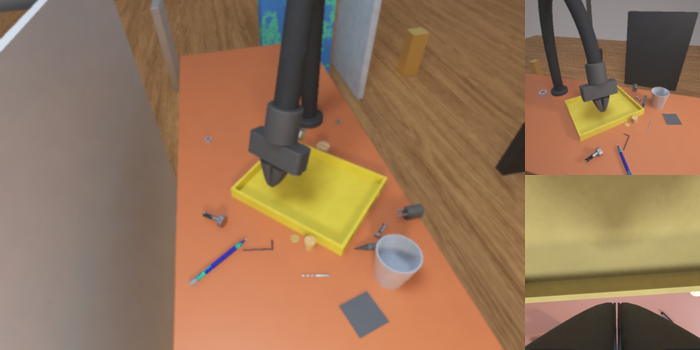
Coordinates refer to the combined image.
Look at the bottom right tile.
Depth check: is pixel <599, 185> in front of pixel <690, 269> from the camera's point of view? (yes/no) yes
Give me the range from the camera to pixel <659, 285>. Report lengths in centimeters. approximately 16.3 cm
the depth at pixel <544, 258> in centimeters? approximately 17.4 cm
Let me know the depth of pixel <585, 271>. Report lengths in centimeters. approximately 18.1 cm
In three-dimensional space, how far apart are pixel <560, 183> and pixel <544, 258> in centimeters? approximately 7.1 cm
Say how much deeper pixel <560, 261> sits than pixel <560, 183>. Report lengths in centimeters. approximately 3.2 cm
